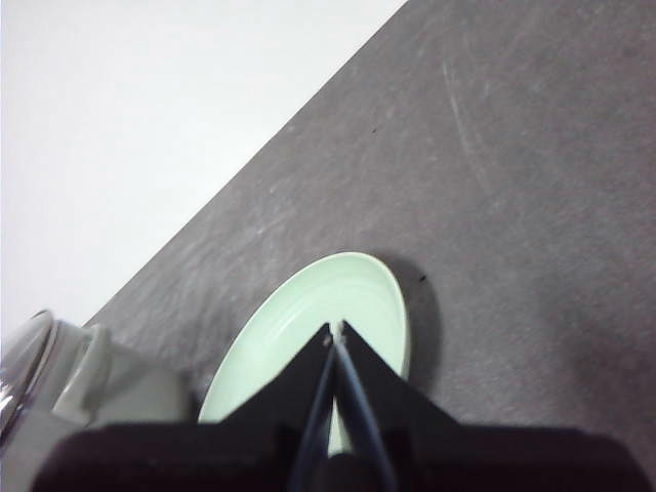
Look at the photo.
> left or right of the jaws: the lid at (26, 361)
left
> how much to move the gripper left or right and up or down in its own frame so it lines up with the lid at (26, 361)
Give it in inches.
left: 8.9; down: 5.1
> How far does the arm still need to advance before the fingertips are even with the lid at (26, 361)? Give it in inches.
6.7
